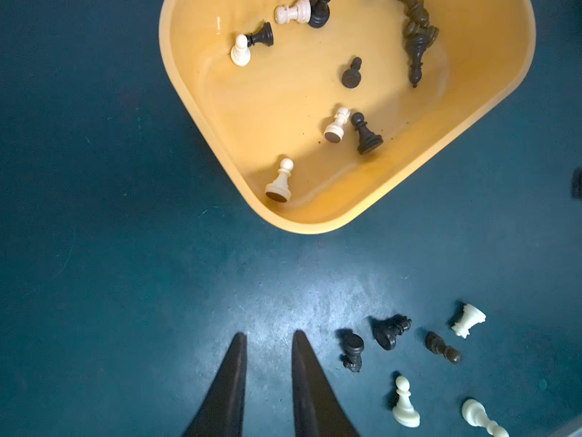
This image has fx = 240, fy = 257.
**Question:** Pixel <498, 199> — depth in cm?
**Answer:** About 26.2 cm

**Question:** distance from pixel <320, 245> to pixel <62, 108> in cm?
**Answer:** About 22.3 cm

**Question:** I want to know how far pixel <95, 402> is from the camera. Use cm.
**Answer:** About 17.3 cm

**Question:** Which is farther away in this picture, pixel <62, 108> or pixel <399, 98>?
**Answer:** Pixel <399, 98>

**Question:** distance camera pixel <247, 228>
Use cm.
**Answer:** About 20.0 cm

**Question:** What is the distance between the camera and pixel <320, 245> in cm?
**Answer:** About 21.6 cm

**Question:** Next, the distance between pixel <95, 402> and pixel <498, 199>. Use cm.
**Answer:** About 39.1 cm

